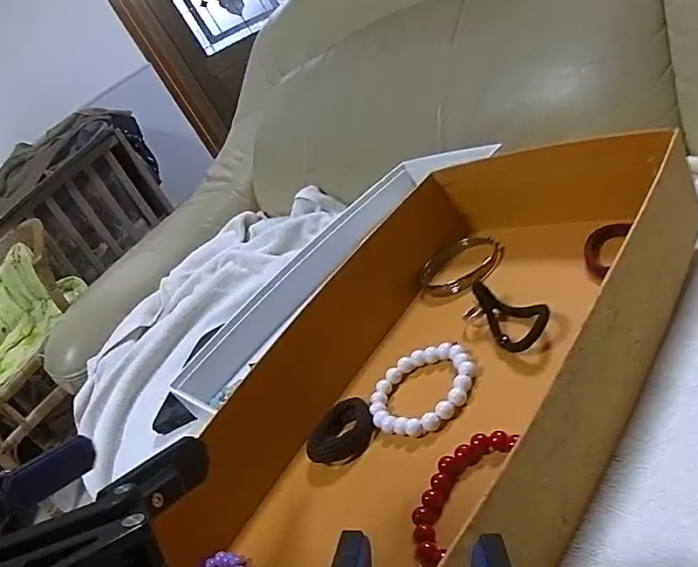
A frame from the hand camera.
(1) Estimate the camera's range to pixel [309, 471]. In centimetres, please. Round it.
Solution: 30 centimetres.
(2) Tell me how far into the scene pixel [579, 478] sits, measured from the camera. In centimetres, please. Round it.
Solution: Looks like 17 centimetres.
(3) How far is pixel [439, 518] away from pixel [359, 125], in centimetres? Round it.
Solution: Straight line: 56 centimetres.
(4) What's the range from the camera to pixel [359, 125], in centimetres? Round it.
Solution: Estimated at 68 centimetres.
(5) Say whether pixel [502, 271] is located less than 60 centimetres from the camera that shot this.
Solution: Yes.
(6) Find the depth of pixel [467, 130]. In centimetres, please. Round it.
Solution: About 53 centimetres.
